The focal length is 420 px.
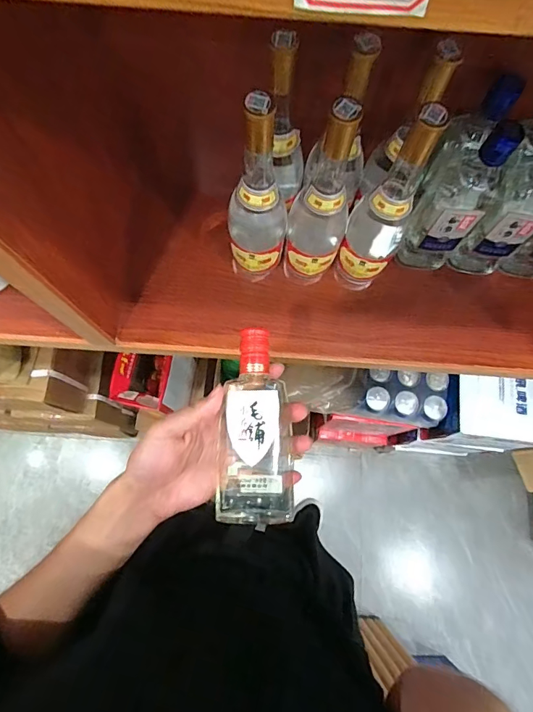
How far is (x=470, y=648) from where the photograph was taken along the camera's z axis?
1.408m

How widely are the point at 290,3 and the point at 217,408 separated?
275mm

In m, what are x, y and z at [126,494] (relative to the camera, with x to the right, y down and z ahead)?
(-0.122, 0.120, 0.364)

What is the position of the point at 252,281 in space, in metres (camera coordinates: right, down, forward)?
(-0.020, -0.107, 0.606)

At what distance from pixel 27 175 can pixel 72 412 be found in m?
0.837

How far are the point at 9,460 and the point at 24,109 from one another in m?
1.520

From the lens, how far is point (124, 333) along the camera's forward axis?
58.0cm

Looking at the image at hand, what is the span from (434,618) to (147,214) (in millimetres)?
1572

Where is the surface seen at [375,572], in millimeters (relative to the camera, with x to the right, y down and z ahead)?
(384, 761, 1476)

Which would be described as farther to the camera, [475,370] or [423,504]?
[423,504]

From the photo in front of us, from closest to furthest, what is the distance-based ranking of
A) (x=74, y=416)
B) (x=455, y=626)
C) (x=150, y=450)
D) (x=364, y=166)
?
1. (x=150, y=450)
2. (x=364, y=166)
3. (x=74, y=416)
4. (x=455, y=626)

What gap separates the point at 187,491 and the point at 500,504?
1515mm

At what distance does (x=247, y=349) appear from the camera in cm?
36.2

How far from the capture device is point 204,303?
1.973ft

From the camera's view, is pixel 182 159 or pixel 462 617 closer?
pixel 182 159

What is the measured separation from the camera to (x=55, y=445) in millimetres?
1554

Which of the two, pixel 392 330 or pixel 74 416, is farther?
pixel 74 416

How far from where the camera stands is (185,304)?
599mm

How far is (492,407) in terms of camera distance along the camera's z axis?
3.143 feet

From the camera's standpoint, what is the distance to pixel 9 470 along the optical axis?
1.536 metres

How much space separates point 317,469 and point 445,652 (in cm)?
71.6

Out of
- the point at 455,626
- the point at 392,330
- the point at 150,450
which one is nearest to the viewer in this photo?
the point at 150,450

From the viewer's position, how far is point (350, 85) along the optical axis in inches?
16.03
